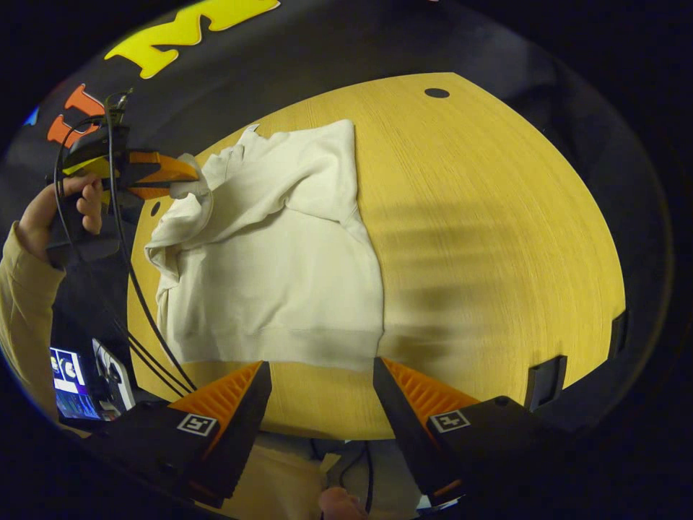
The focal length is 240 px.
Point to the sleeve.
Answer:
(177,217)

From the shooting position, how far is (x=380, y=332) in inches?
9.85

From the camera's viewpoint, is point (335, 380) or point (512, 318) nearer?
point (512, 318)

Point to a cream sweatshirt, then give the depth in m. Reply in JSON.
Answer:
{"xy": [279, 260], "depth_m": 0.317}

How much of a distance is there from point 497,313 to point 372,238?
0.619 ft

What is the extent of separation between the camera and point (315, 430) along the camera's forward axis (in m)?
0.23

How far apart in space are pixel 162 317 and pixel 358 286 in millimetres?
419

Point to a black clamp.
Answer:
(546, 379)

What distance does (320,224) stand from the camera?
31.5 centimetres

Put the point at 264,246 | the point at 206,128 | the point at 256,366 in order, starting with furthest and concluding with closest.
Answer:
1. the point at 206,128
2. the point at 264,246
3. the point at 256,366

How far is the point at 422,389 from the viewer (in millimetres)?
99

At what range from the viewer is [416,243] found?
274mm

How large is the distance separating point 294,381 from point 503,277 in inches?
11.96

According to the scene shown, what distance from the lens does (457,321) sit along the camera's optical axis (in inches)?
9.14

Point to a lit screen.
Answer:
(69, 382)

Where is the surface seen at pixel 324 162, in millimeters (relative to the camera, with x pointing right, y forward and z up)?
(-31, 329, 172)

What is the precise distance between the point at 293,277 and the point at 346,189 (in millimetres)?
152

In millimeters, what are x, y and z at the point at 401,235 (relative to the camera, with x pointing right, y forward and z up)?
(69, 283, 34)

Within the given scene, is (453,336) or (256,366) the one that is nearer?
(256,366)

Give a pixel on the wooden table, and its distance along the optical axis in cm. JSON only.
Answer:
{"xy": [496, 217], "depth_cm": 24.8}

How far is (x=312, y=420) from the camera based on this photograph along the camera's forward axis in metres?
0.24

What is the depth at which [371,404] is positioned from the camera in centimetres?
23.0
